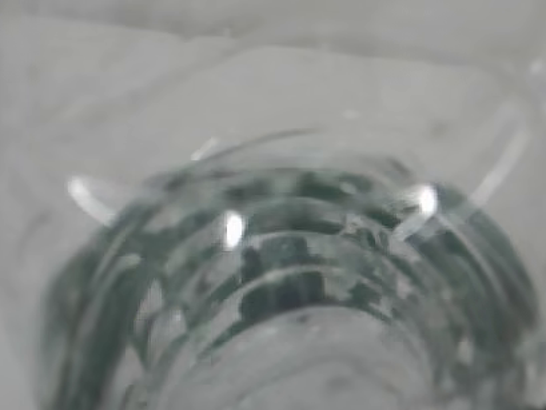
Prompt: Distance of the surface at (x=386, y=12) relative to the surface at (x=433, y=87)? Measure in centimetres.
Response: ~7.5 centimetres

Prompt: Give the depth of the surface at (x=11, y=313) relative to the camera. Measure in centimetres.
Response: ~28.5 centimetres

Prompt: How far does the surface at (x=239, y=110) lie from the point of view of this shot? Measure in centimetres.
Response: ~41.3 centimetres

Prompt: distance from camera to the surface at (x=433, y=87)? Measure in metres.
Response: ~0.433 metres

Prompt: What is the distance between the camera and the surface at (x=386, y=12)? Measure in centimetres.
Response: ~47.1 centimetres

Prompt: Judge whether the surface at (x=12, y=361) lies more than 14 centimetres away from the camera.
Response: yes

